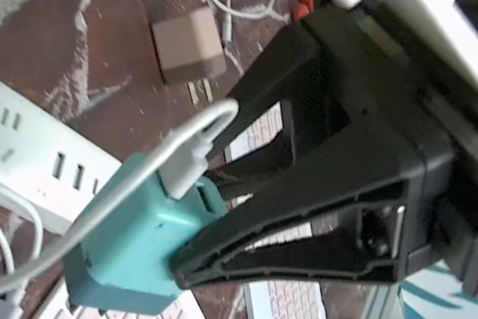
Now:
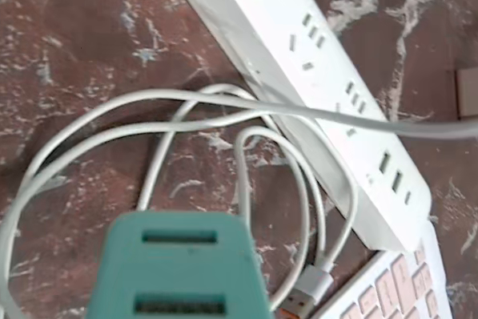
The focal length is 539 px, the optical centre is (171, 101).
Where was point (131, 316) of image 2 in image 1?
moved
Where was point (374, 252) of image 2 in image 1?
hidden
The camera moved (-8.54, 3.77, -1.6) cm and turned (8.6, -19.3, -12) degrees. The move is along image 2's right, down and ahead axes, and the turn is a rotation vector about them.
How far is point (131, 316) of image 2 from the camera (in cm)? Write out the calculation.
In image 1: it moved, so can't triangulate
Estimated depth ≈ 7.0 cm
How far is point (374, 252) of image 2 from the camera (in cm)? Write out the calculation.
In image 1: hidden, so can't triangulate
Estimated depth ≈ 30.7 cm
